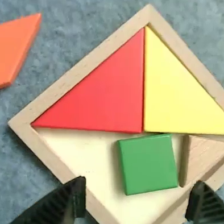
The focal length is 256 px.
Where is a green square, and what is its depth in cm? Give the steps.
Pixel: (147, 163)
Edges: (144, 136), (152, 191)
Size in pixels = sqrt((152 - 144)^2 + (191 - 136)^2) = 56 px
Actual size: about 3.5 cm
Depth = focal length * actual size / size in pixels = 256 * 3.5 / 56 = 16.0 cm
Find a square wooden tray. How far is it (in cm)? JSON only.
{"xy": [80, 73], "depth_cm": 15.9}
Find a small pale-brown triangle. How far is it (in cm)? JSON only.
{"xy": [204, 156], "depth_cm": 17.1}
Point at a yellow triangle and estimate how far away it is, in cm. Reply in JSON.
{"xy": [175, 99], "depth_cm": 16.7}
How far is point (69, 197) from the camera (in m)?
0.106
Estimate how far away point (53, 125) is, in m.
0.157
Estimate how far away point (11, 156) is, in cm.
16.0
